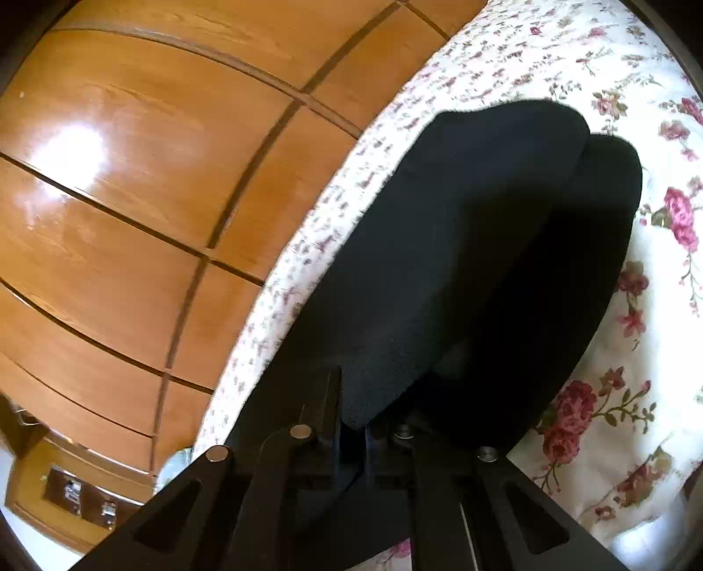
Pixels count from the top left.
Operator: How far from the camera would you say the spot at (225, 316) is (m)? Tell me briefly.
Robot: Looks like 0.600 m.
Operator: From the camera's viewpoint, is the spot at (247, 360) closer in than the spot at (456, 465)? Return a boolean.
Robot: false
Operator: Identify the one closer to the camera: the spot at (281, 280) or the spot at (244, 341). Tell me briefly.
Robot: I'd say the spot at (281, 280).
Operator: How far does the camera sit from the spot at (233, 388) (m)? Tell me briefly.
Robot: 0.485 m or so.
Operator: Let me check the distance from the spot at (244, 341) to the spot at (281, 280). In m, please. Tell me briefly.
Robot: I'd say 0.179 m.
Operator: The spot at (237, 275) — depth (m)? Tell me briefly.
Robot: 0.560 m, roughly.
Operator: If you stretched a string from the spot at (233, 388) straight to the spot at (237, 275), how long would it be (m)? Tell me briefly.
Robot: Straight line: 0.244 m.
